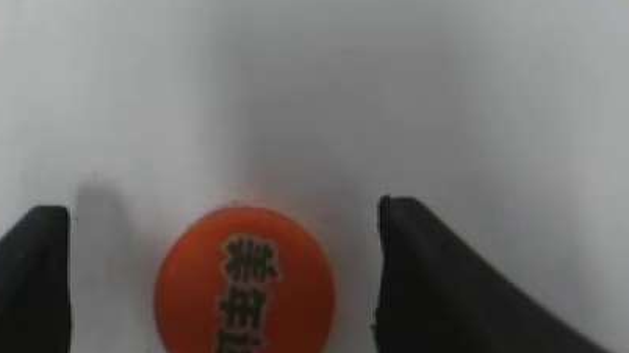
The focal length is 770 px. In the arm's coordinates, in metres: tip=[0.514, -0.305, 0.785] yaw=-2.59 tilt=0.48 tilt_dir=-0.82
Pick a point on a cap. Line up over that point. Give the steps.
Cap: pixel (244, 299)
Where the gripper would land: (224, 265)
Gap right in the image ~ 0.003 m
Gap up in the image ~ -0.004 m
Image right, in the arm's axes = (cos(yaw), sin(yaw)) = (cos(-2.59), sin(-2.59)) = (-0.852, -0.524)
Image up, in the arm's axes = (-sin(yaw), cos(yaw)) = (0.524, -0.852)
Move = gap right * image right + gap up * image up = 0.003 * (-0.852, -0.524) + (-0.004) * (0.524, -0.852) = (-0.005, 0.002) m
Target = tip + move = (0.514, -0.305) + (-0.005, 0.002) = (0.509, -0.303) m
Distance to move = sqrt((-0.005)**2 + 0.002**2) = 0.005 m
Already lined up (within 0.02 m)? 0.005 < 0.02, so yes
